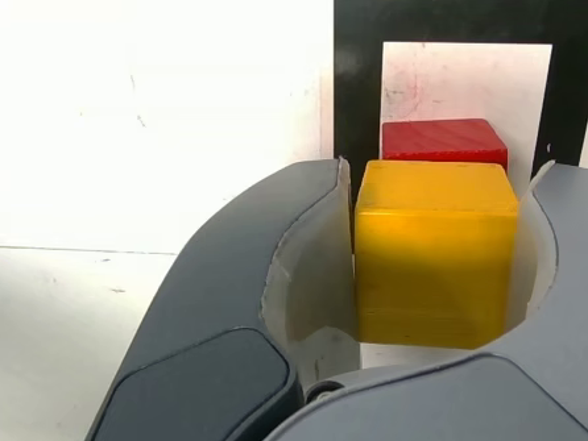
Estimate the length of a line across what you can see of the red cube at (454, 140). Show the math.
Real size ≈ 4.3 cm
Edges: (383, 135), (504, 145)
Size in pixels = sqrt((504 - 383)^2 + (145 - 135)^2) = 121 px
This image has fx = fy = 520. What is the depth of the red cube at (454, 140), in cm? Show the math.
Distance from the camera = focal length * real size / size in pixels = 520 * 4.3 / 121 = 18.5 cm
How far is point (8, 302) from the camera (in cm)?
24.7
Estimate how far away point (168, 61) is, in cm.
19.4
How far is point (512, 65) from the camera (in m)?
0.189
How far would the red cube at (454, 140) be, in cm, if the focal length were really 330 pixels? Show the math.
Distance from the camera = focal length * real size / size in pixels = 330 * 4.3 / 121 = 11.7 cm
